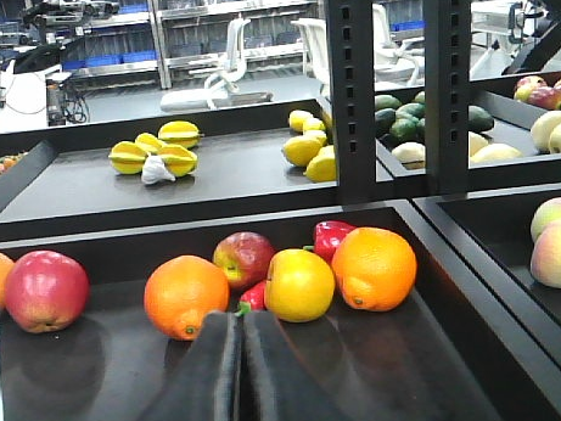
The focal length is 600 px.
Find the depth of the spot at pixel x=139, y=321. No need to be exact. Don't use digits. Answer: Seventy-two centimetres.
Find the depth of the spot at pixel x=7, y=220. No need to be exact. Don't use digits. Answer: Eighty-eight centimetres.
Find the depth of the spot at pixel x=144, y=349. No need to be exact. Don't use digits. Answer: Sixty-six centimetres.
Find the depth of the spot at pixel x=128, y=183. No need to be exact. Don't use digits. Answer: One hundred twenty-four centimetres.
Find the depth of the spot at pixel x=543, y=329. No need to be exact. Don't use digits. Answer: Fifty-two centimetres.
